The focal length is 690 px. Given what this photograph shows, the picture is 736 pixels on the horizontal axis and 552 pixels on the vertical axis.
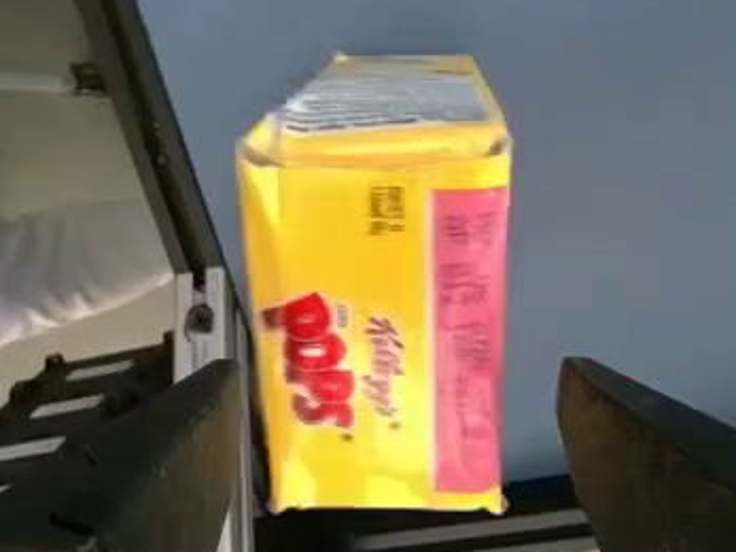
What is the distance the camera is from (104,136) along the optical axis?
105.4 cm

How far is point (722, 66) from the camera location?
0.672 ft

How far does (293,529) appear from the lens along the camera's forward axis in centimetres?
26.9

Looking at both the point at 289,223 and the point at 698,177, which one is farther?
the point at 698,177

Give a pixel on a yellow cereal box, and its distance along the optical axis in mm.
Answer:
(376, 283), 105 mm

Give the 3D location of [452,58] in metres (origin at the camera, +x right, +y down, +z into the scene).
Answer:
(0.024, -0.063, 0.198)

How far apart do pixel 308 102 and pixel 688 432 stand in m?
0.078

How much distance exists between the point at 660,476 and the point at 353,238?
52mm

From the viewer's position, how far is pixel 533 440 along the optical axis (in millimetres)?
258

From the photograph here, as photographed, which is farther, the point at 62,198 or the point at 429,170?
the point at 62,198

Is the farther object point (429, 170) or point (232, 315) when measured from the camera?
point (232, 315)

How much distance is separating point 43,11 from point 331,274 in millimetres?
1081

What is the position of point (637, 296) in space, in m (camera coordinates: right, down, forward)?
(0.091, 0.007, 0.234)

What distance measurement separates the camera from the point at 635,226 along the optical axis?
0.739 feet

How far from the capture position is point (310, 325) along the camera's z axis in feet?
0.356

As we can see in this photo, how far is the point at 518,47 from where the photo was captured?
0.209 meters

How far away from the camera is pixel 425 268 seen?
0.341ft

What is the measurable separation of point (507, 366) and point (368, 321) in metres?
0.151
